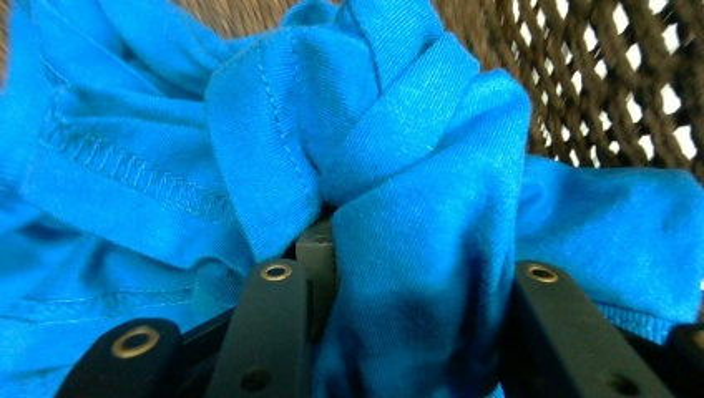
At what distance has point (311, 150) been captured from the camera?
0.270ft

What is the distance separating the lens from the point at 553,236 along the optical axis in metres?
0.09

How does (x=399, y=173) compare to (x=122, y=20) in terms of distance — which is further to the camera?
(x=122, y=20)

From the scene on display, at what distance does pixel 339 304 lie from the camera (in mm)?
76

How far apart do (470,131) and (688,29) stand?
7.0 cm

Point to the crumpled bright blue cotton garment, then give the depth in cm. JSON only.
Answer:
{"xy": [399, 166], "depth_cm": 7.5}

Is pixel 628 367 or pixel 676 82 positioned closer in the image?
pixel 628 367

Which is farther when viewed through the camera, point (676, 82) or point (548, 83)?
point (548, 83)

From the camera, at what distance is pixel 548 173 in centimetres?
9.9

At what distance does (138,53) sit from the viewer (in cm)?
10.7

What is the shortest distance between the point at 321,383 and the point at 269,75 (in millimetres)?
67

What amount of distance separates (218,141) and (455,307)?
6.3 centimetres

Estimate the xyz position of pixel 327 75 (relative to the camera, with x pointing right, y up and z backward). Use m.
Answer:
(-0.005, 0.026, -0.075)

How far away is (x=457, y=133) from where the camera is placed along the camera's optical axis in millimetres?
75

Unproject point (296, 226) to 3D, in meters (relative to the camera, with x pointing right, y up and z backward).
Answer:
(-0.013, -0.006, -0.085)

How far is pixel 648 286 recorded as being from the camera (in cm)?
8.2

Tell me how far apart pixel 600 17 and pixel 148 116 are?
13.9 centimetres

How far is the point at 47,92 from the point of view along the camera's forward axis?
0.10 m
